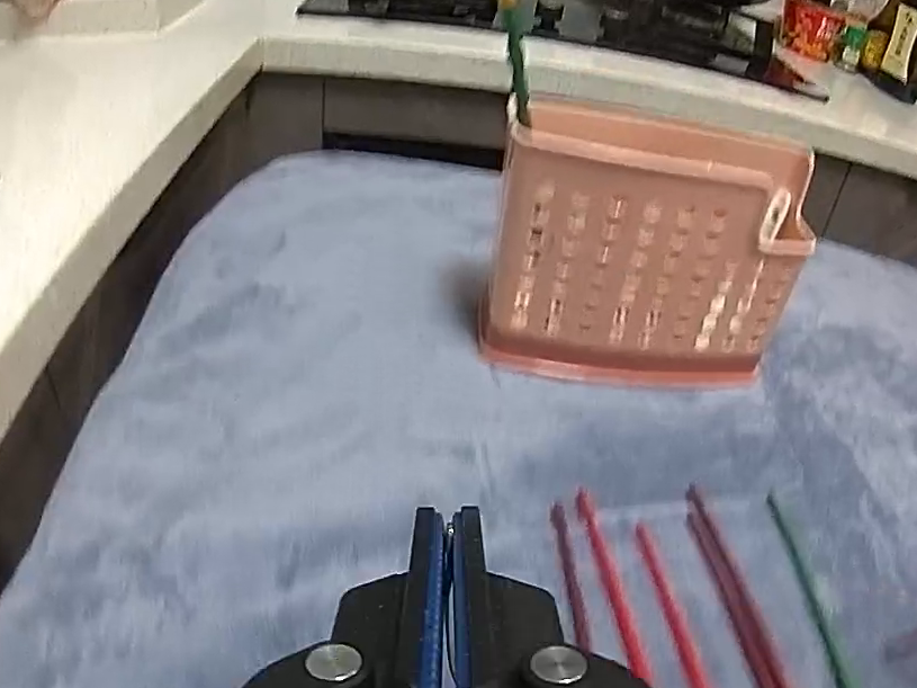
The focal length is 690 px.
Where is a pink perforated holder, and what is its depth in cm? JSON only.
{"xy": [656, 247], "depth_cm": 35.4}
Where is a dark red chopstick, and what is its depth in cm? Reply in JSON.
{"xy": [644, 537], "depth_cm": 31.9}
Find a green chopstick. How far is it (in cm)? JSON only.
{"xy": [787, 532], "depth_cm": 32.3}
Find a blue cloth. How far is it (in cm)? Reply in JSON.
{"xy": [299, 390], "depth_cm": 37.6}
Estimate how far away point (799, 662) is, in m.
0.267
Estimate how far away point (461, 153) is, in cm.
84.2
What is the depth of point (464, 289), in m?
0.467
